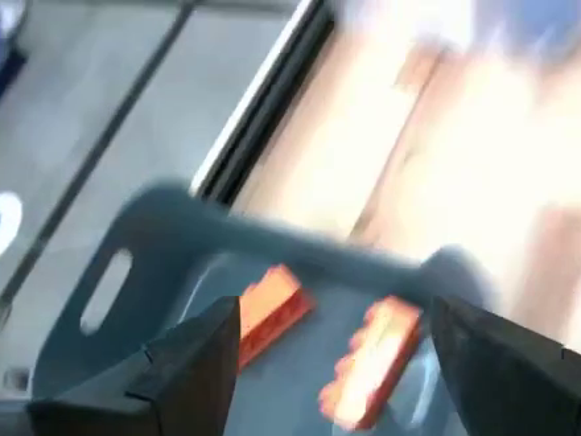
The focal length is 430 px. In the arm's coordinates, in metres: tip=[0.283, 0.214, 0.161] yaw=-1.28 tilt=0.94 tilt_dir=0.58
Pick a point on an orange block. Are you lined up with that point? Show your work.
Orange block: at (384, 342)
Going straight down, the gripper lands at: (412, 409)
Gap right in the picture ≈ -0.007 m
Gap up in the picture ≈ 0.027 m
Picture right, in the arm's axes = (cos(yaw), sin(yaw)) = (cos(-1.28), sin(-1.28)) = (0.287, -0.958)
Picture up, in the arm's axes = (-sin(yaw), cos(yaw)) = (0.958, 0.287)
Move = gap right · picture right + gap up · picture up = -0.007 · (0.287, -0.958) + 0.027 · (0.958, 0.287) = (0.024, 0.014) m
Goal = tip + move = (0.283, 0.214) + (0.024, 0.014) = (0.307, 0.228) m
Length of the move = √(0.024² + 0.014²) = 0.028 m
Lined up (within 0.02 m)? 0.028 ≥ 0.02, so no
